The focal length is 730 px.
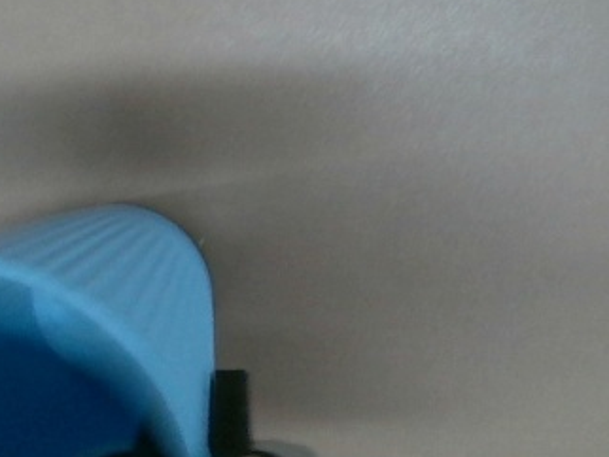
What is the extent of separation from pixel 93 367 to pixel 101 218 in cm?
5.2

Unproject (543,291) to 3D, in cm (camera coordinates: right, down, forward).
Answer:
(7.1, 1.8, 22.6)

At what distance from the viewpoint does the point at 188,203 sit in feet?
0.716

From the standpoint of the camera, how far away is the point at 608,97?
21.4 cm

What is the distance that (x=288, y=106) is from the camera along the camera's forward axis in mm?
213

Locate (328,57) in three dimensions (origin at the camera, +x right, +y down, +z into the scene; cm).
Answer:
(0.7, -5.0, 21.0)

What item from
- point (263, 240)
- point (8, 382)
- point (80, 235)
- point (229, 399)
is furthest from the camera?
point (263, 240)

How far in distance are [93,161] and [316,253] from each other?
0.072 metres

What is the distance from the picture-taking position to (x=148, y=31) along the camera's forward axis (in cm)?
20.7

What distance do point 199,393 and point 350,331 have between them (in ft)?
0.292

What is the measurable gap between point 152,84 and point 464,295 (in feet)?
0.368

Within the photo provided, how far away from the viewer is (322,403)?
0.763ft

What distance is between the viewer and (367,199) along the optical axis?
0.719 feet

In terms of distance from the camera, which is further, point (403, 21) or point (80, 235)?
point (403, 21)

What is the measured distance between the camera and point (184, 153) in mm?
215

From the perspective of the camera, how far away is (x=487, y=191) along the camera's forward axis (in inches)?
8.64

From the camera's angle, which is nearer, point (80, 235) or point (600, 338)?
point (80, 235)

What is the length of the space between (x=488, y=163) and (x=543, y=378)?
0.068 m

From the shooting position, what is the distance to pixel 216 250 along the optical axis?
0.727 feet

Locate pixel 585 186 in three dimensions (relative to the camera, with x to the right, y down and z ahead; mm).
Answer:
(82, -13, 220)

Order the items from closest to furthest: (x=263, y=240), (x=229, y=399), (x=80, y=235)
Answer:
(x=229, y=399)
(x=80, y=235)
(x=263, y=240)

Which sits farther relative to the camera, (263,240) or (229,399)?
(263,240)

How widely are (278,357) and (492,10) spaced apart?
0.121m
